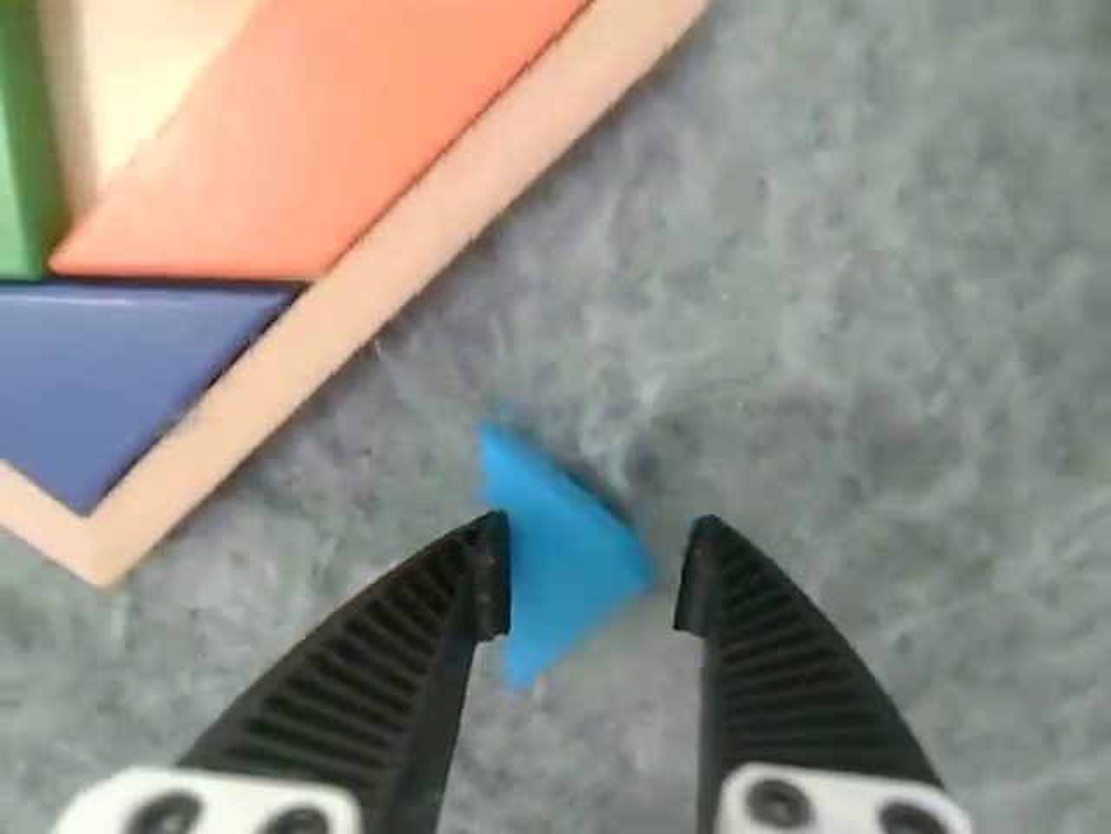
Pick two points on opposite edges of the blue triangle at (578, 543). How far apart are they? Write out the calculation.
True size ≈ 2.0 cm
Endpoints: (510, 553), (636, 536)
Size in the image = √((636 − 510)² + (553 − 536)²) = 127 px
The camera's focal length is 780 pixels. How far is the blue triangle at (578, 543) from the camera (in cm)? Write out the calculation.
Distance = focal length × true size ÷ size in the image = 780 × 2.0 ÷ 127 = 12.3 cm
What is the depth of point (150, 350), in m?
0.10
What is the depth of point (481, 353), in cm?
11.7
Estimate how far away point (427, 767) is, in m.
0.09
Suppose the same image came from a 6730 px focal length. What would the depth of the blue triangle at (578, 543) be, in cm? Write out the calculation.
Distance = focal length × true size ÷ size in the image = 6730 × 2.0 ÷ 127 = 106.0 cm
